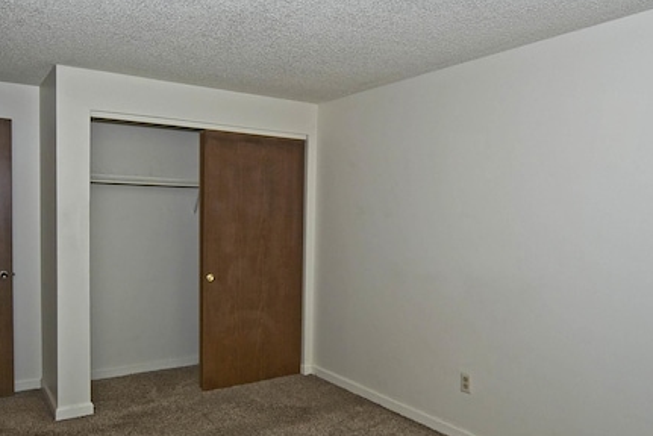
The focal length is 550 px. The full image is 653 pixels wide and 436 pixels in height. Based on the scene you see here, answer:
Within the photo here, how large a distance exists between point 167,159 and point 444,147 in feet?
8.07

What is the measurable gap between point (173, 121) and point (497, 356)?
2.76 metres

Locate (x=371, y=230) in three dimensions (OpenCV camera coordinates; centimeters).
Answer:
(34, 10, 427)

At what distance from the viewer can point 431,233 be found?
379cm

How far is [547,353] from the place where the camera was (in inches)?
121

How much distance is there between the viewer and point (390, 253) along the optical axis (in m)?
4.10

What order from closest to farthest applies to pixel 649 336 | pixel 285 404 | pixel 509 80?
pixel 649 336
pixel 509 80
pixel 285 404

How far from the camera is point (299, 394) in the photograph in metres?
4.32

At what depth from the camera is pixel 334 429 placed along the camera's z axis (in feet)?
11.9

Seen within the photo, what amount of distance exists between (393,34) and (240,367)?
2889 mm

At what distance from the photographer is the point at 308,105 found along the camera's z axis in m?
4.84

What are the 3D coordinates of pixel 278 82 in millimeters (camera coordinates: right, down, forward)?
(-360, -984, 4055)

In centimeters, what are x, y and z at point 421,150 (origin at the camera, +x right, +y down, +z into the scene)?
(64, -45, 386)

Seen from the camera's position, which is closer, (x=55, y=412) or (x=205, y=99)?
(x=55, y=412)

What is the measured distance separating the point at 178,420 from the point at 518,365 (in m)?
2.23

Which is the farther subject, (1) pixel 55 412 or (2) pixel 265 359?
(2) pixel 265 359

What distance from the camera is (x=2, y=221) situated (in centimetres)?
401

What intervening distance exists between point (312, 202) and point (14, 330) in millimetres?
2647

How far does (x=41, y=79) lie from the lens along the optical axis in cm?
396

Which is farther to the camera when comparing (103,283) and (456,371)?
(103,283)

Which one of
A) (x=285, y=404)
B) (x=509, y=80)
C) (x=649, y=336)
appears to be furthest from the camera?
(x=285, y=404)

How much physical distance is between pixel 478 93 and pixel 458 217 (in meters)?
0.77

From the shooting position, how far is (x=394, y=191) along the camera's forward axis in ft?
13.4
